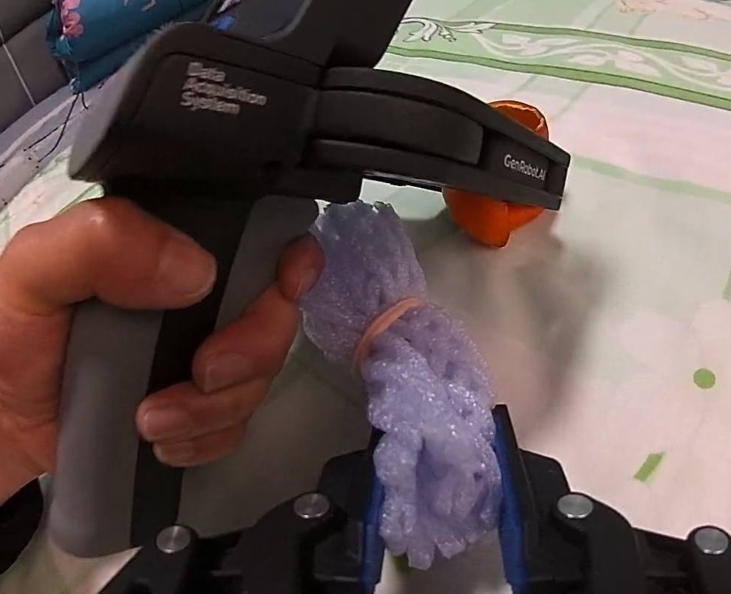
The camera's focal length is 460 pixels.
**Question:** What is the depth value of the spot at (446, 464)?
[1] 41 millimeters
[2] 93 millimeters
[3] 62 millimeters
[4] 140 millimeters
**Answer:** [2]

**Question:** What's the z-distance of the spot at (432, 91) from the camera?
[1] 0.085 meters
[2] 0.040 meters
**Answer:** [1]

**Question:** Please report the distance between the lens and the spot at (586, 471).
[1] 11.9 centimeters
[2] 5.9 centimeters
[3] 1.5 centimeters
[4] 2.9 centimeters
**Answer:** [1]

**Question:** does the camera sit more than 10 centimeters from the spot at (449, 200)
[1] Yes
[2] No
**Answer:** [1]

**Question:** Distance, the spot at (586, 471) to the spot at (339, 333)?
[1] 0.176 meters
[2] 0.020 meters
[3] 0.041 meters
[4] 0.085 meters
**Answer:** [4]

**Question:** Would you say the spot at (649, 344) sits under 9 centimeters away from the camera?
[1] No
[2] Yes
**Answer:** [1]

